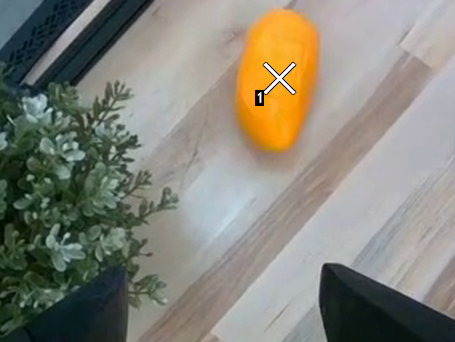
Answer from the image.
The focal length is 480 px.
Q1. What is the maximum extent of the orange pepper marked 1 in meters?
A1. 0.112m

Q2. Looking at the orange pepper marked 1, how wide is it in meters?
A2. 0.057m

